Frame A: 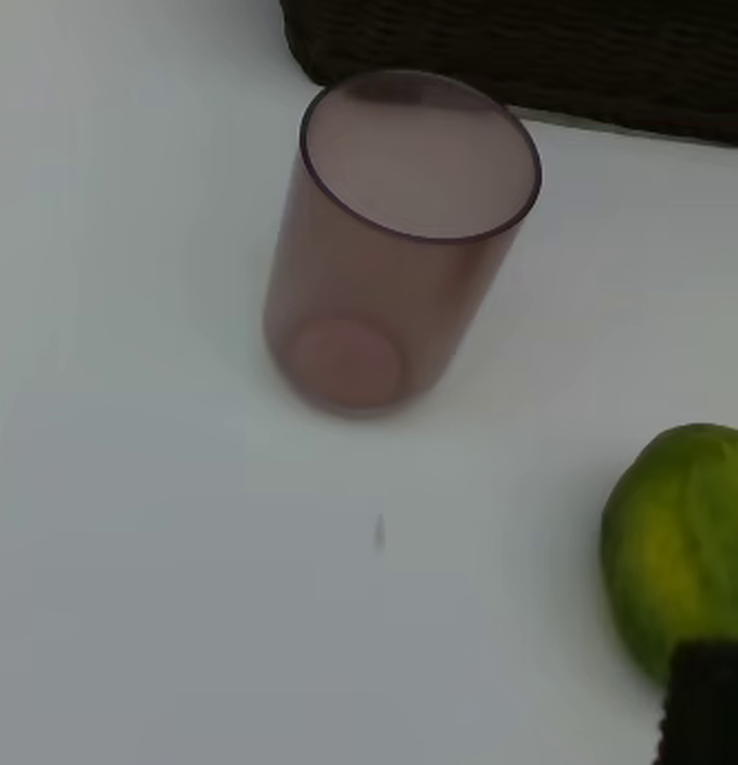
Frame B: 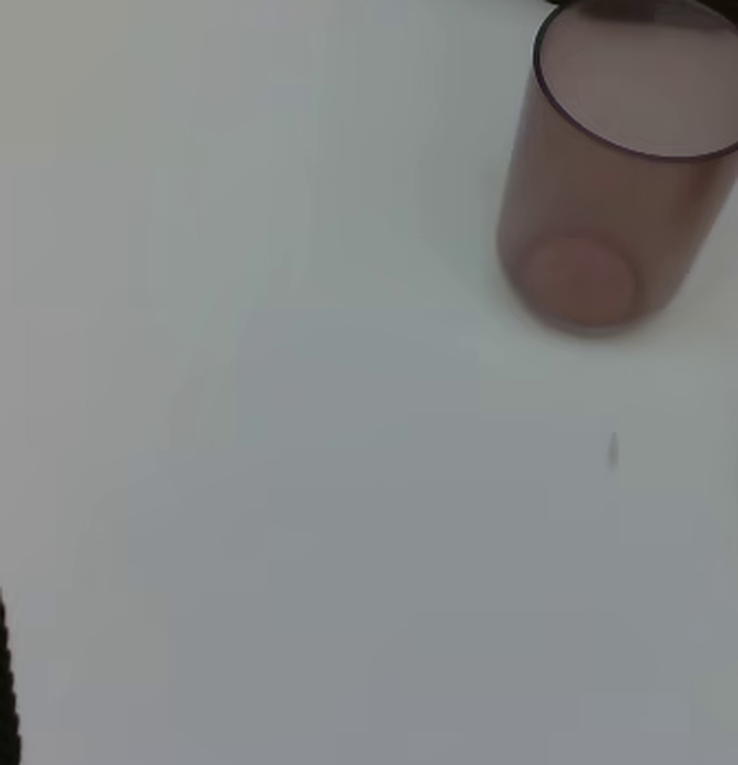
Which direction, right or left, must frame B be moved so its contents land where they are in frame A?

left

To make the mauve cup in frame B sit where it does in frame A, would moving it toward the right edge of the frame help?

no

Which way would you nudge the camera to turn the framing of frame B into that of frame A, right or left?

right

